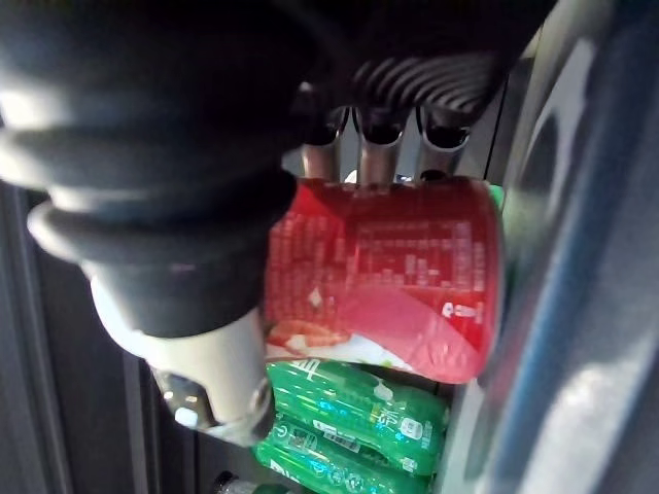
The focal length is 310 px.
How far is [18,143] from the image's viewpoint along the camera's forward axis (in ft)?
0.144

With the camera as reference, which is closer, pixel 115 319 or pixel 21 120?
pixel 21 120

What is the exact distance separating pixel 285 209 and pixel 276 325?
0.045 meters

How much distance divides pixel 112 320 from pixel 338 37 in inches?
2.96

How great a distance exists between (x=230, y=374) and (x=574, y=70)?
0.105 m

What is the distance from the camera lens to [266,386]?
0.281 ft

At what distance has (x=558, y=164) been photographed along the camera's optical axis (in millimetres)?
65

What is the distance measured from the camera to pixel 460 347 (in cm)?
8.8

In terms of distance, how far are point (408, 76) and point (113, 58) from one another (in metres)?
0.057

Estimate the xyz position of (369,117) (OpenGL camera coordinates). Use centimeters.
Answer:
(1.5, 4.2, -9.3)

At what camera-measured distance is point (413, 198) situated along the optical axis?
9.1 centimetres

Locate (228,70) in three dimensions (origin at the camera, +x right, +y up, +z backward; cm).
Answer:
(-1.3, 2.6, -4.3)

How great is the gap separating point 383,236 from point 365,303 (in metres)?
0.020

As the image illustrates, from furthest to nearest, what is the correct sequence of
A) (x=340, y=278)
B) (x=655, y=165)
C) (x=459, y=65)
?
(x=340, y=278) → (x=459, y=65) → (x=655, y=165)

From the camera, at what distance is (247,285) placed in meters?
0.064

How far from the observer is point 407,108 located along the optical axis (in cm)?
8.4

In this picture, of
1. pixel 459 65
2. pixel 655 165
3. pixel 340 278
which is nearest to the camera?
pixel 655 165

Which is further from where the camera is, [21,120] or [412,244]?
[412,244]

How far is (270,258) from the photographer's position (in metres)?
0.087

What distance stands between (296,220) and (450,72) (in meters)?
0.052

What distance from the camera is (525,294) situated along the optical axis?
7.3cm

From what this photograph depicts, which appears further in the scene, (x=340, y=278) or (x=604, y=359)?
(x=340, y=278)

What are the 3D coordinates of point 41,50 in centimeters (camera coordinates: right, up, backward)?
(-3.3, 2.5, -3.6)
